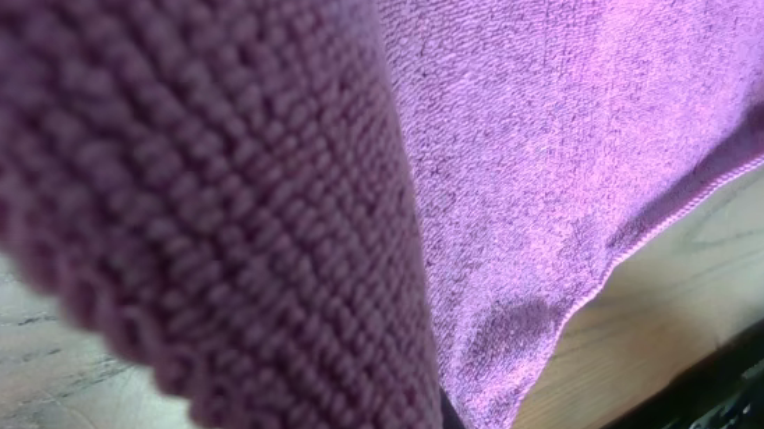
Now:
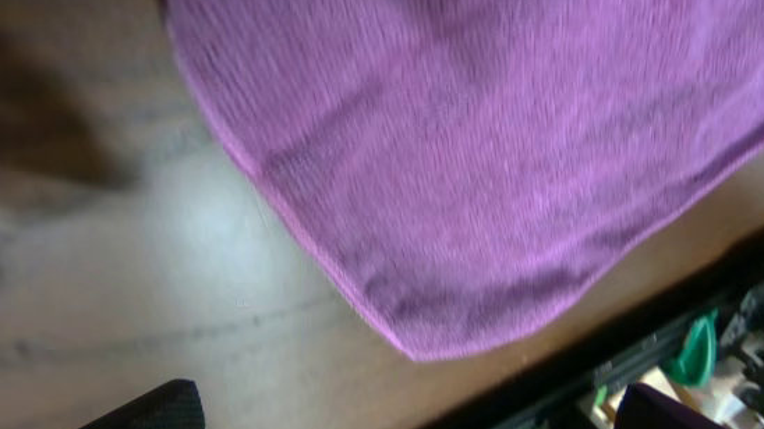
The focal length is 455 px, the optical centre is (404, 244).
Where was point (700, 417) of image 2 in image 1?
on the gripper
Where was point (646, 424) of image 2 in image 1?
on the gripper
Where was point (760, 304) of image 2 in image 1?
out of view
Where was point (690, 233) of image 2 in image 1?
[642, 368]
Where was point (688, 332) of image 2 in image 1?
out of view
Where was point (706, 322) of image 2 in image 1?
out of view
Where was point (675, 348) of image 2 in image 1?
out of view
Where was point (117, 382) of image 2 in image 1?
out of view
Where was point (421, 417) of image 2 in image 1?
out of view
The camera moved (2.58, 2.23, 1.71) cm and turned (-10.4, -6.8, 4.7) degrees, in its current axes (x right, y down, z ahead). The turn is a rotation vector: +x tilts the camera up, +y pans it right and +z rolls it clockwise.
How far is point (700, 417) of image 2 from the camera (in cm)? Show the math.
Same point in image 1: it moves with the camera, so can't triangulate
Depth ≈ 7.5 cm
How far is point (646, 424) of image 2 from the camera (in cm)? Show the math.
Same point in image 1: it moves with the camera, so can't triangulate
Depth ≈ 8.3 cm
